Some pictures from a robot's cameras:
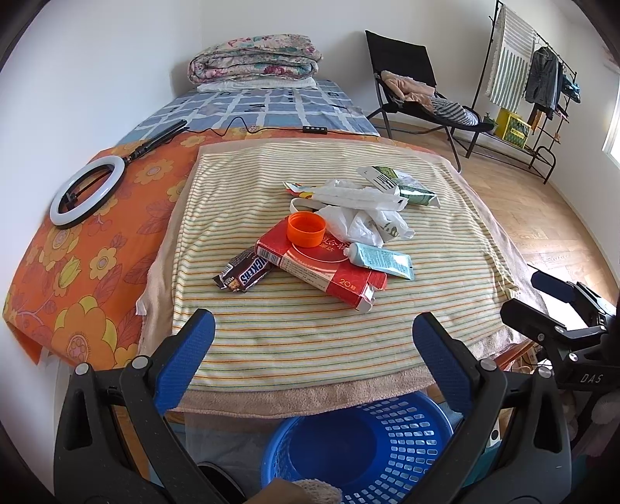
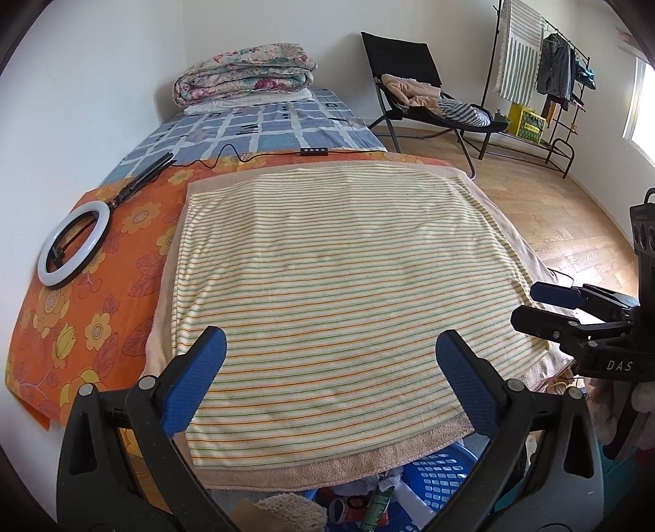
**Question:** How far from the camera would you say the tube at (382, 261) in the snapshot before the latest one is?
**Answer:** The tube at (382, 261) in the snapshot before the latest one sits 28.2 centimetres from the camera.

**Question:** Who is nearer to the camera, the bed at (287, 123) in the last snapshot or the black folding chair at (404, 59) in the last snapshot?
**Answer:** Of the bed at (287, 123) in the last snapshot and the black folding chair at (404, 59) in the last snapshot, nearest the camera position is the bed.

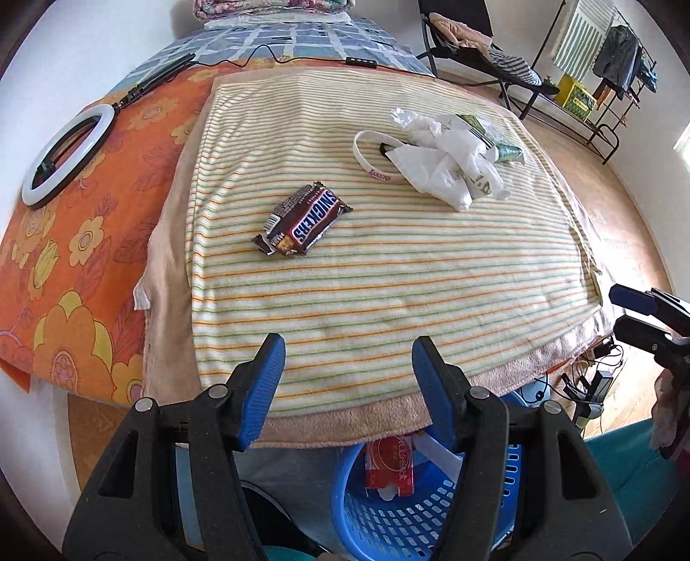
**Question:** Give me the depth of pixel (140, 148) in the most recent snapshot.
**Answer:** The distance between the lens and pixel (140, 148) in the most recent snapshot is 25.8 centimetres.

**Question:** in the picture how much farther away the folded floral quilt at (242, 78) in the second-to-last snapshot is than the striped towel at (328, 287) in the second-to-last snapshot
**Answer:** Relative to the camera, the folded floral quilt at (242, 78) in the second-to-last snapshot is deeper than the striped towel at (328, 287) in the second-to-last snapshot by 65.2 centimetres.

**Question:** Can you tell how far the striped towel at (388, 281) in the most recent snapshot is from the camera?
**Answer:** From the lens, the striped towel at (388, 281) in the most recent snapshot is about 20.9 centimetres away.

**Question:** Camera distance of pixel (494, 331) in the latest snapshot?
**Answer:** In camera coordinates, pixel (494, 331) in the latest snapshot has a depth of 20.4 centimetres.

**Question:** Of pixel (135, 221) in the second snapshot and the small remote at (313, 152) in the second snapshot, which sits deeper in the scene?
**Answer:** Comparing pixel (135, 221) in the second snapshot with the small remote at (313, 152) in the second snapshot, the object at greater depth is the small remote at (313, 152) in the second snapshot.

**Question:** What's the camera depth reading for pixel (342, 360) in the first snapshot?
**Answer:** Along the camera's viewing axis, pixel (342, 360) in the first snapshot is 22.7 centimetres out.

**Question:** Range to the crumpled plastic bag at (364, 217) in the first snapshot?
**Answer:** The camera's distance to the crumpled plastic bag at (364, 217) in the first snapshot comes out to 31.1 centimetres.

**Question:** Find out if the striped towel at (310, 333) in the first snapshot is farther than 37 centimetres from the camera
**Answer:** no

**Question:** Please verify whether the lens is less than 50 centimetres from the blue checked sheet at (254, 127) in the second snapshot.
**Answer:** no

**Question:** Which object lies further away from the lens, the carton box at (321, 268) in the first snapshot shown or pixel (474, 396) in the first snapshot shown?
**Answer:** Comparing how far the carton box at (321, 268) in the first snapshot shown and pixel (474, 396) in the first snapshot shown are from the camera, the farther is the carton box at (321, 268) in the first snapshot shown.

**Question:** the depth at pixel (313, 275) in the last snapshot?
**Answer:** The z-distance from the camera to pixel (313, 275) in the last snapshot is 19.9 centimetres.

